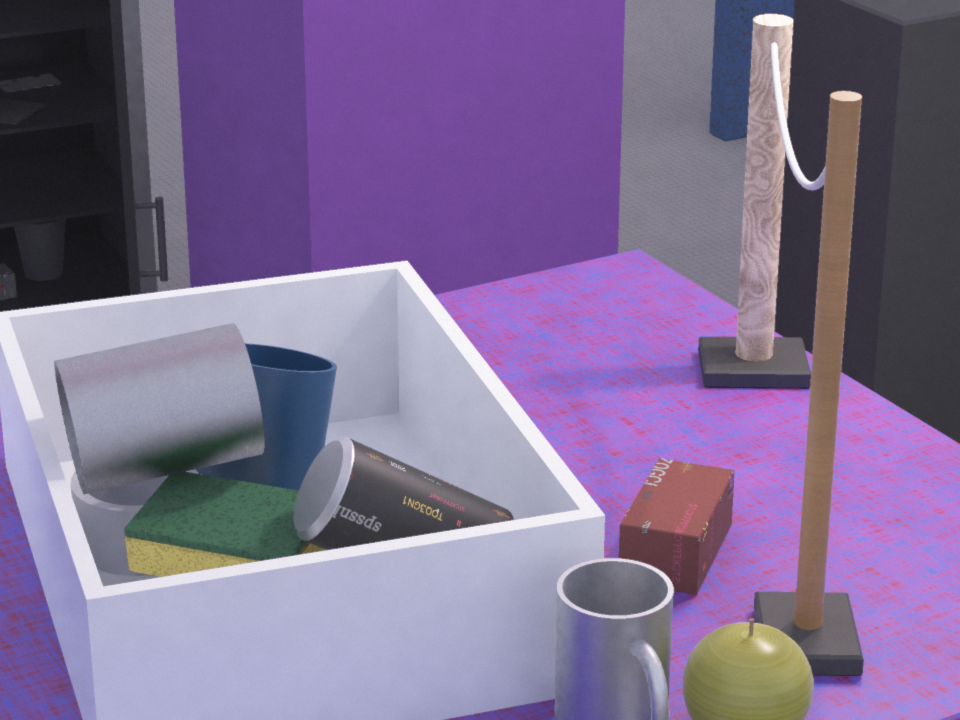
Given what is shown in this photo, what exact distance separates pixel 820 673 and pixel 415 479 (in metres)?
0.27

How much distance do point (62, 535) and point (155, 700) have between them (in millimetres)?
113

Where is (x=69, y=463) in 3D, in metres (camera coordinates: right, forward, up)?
(-0.293, 1.629, -0.074)

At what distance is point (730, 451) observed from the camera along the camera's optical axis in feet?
5.42

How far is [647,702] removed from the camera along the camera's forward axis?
1.28 m

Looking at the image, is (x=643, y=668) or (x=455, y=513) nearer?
(x=643, y=668)

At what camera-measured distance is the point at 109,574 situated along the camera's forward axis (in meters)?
1.49

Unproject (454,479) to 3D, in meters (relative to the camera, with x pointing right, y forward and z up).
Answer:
(-0.018, 1.580, -0.083)

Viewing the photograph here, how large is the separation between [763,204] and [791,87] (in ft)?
3.98

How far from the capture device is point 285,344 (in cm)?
164.8

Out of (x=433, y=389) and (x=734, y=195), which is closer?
(x=433, y=389)

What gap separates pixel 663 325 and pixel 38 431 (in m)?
0.61

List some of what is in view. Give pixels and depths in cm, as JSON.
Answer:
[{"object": "sponge", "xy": [212, 526], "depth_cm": 136.8}, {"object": "box", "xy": [679, 521], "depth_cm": 147.1}]

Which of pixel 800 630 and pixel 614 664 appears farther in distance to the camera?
pixel 800 630

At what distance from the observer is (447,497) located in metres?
1.35

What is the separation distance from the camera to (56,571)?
4.514ft

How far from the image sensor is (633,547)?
4.827 feet

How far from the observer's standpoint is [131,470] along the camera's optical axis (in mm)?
1380
